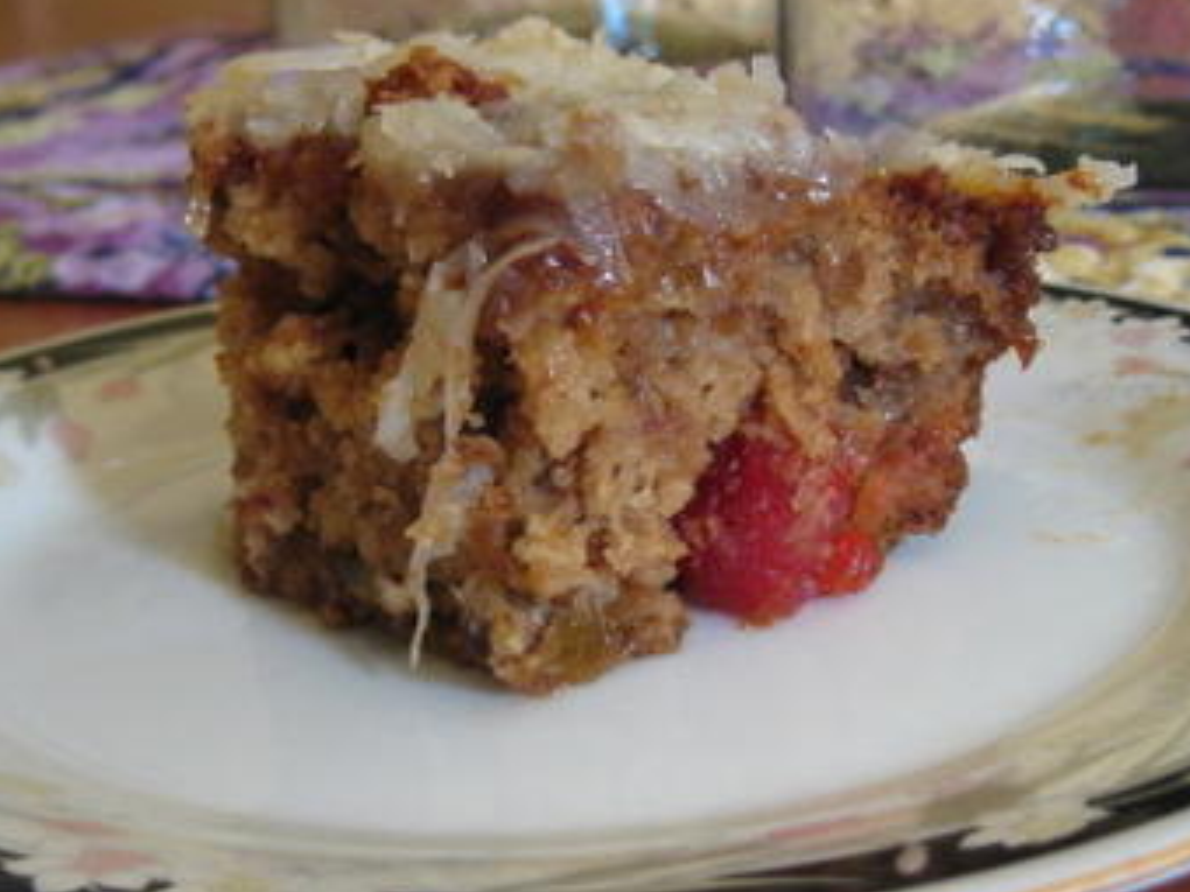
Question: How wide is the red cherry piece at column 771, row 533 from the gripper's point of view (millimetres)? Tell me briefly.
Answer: Probably around 18 millimetres.

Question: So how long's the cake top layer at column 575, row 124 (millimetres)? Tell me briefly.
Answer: Around 82 millimetres, longest side.

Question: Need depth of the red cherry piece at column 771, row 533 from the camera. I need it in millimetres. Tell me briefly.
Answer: 270 millimetres.

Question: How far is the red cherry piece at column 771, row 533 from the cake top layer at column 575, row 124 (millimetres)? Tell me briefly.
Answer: Close to 42 millimetres.

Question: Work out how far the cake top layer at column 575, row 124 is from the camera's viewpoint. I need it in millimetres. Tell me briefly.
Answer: Roughly 252 millimetres.

